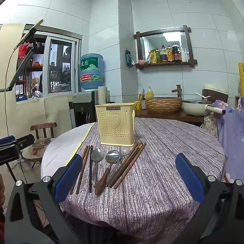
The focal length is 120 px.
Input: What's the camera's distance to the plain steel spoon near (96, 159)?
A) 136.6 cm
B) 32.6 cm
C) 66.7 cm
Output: B) 32.6 cm
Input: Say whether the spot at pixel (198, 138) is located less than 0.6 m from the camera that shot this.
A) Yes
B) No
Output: A) Yes
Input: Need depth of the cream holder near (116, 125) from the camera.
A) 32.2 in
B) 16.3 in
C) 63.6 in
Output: B) 16.3 in
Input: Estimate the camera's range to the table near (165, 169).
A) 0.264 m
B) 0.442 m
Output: A) 0.264 m
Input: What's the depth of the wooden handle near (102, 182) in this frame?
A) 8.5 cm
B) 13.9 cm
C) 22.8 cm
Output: C) 22.8 cm
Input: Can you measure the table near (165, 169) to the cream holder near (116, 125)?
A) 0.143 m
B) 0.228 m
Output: B) 0.228 m
